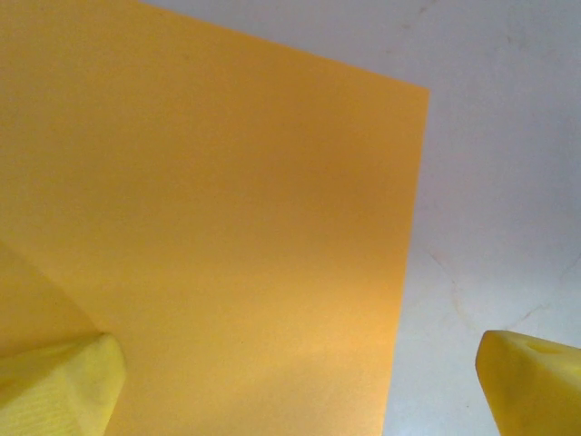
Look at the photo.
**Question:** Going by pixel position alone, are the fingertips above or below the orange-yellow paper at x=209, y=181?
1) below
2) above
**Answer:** 1

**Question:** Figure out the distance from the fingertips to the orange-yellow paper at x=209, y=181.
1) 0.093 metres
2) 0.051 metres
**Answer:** 2

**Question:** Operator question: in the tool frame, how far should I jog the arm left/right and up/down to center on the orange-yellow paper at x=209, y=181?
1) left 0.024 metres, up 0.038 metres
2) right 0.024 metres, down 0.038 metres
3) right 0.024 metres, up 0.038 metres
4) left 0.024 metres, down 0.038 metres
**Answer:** 1

